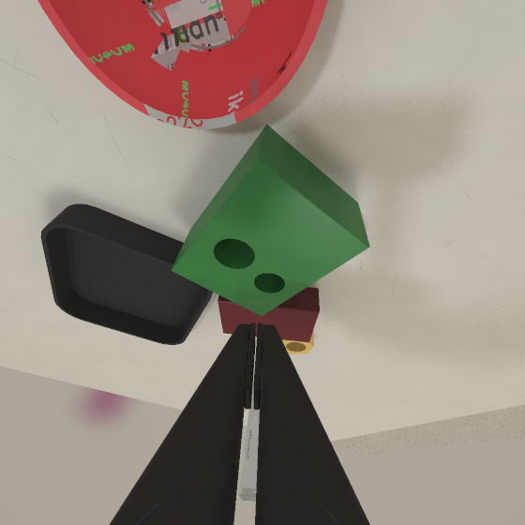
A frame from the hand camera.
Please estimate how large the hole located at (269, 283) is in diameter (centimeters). 1.9 cm.
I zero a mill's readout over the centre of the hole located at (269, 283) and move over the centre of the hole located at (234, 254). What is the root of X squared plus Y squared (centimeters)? 3.0 cm.
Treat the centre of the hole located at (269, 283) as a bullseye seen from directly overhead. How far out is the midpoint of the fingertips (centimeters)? 2.2 cm.
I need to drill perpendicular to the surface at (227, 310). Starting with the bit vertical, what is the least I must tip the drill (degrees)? 0 deg.
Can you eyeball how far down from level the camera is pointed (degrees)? 44 deg.
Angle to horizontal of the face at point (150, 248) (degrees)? 90 deg.
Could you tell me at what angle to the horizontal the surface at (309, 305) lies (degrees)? 89 deg.
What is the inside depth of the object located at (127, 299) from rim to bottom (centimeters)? 2.0 cm.
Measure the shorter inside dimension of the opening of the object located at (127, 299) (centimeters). 11.7 cm.
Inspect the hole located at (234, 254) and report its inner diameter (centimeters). 2.3 cm.
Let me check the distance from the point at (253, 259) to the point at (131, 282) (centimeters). 14.7 cm.
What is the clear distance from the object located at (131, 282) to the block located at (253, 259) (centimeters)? 1.3 cm.
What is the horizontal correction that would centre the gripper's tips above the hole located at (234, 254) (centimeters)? 1.8 cm.
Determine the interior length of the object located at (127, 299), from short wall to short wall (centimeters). 13.0 cm.
